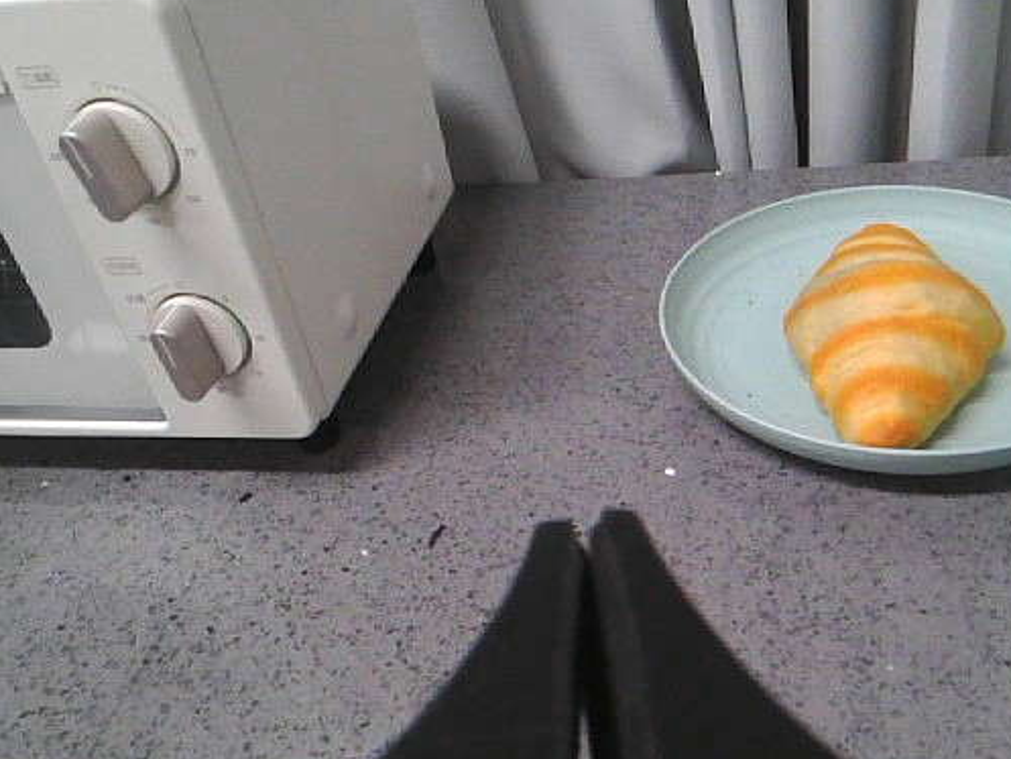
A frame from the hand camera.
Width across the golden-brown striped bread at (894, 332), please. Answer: 0.080 metres
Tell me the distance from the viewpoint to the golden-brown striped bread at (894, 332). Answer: 0.379 metres
